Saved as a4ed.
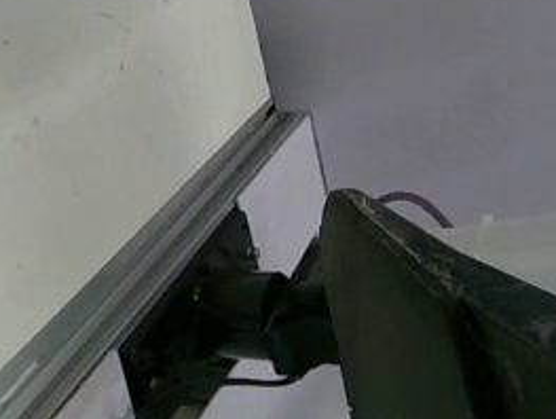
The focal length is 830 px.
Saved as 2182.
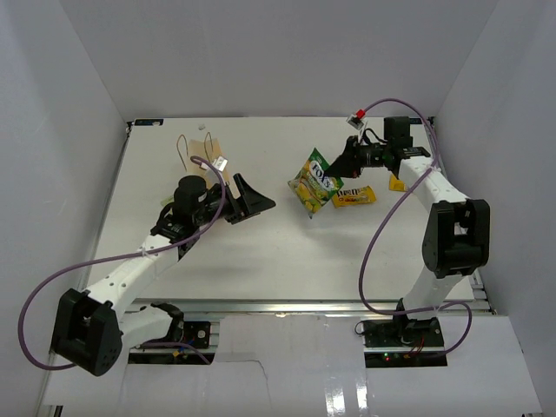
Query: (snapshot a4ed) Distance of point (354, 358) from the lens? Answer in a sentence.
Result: Point (354, 358) sits 136mm from the camera.
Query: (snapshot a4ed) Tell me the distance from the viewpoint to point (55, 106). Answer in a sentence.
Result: The distance from the camera to point (55, 106) is 472mm.
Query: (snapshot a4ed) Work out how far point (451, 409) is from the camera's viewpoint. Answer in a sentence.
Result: The z-distance from the camera to point (451, 409) is 99mm.
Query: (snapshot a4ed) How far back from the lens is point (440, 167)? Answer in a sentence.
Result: Judging by eye, point (440, 167) is 830mm from the camera.
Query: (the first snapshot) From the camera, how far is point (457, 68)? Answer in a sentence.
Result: In camera coordinates, point (457, 68) has a depth of 775mm.
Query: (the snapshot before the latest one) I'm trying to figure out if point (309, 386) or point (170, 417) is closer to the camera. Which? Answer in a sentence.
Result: When point (309, 386) and point (170, 417) are compared by distance to the camera, the closer is point (170, 417).
